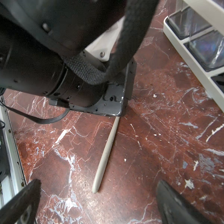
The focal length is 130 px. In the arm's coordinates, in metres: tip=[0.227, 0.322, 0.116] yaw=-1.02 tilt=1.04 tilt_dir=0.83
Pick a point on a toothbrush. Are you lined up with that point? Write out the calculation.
Toothbrush: at (105, 153)
Going straight down, the gripper lands at: (129, 187)
Gap right in the picture ~ -0.034 m
Gap up in the picture ~ 0.046 m
Picture right, in the arm's axes = (cos(yaw), sin(yaw)) = (cos(-1.02), sin(-1.02)) = (0.523, -0.852)
Picture up, in the arm's axes = (-sin(yaw), cos(yaw)) = (0.852, 0.523)
Move = gap right * picture right + gap up * picture up = -0.034 * (0.523, -0.852) + 0.046 * (0.852, 0.523) = (0.021, 0.053) m
New position = tip + move = (0.227, 0.322) + (0.021, 0.053) = (0.248, 0.375) m
Distance to move = sqrt(0.021**2 + 0.053**2) = 0.057 m
Lined up (within 0.02 m)? 0.057 >= 0.02, so no
